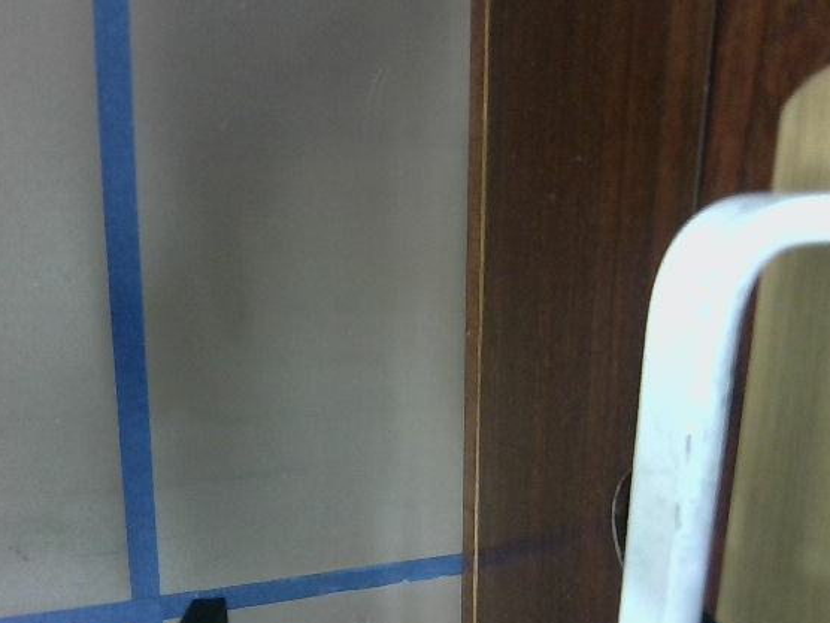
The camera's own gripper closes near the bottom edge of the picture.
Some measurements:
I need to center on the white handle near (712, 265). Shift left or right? Right
